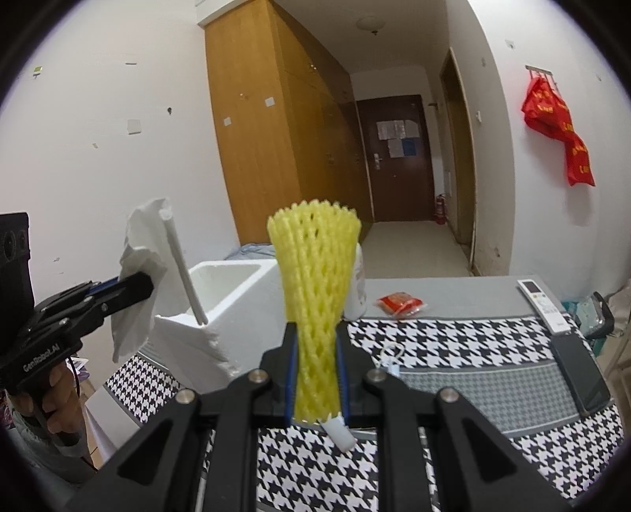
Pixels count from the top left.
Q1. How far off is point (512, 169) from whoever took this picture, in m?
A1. 0.88 m

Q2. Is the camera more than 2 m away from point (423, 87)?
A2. Yes

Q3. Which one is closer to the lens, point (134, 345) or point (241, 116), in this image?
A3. Point (134, 345)

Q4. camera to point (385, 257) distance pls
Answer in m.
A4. 2.55 m

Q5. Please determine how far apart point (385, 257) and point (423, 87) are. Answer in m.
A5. 2.80 m

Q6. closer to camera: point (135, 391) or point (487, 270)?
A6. Point (135, 391)

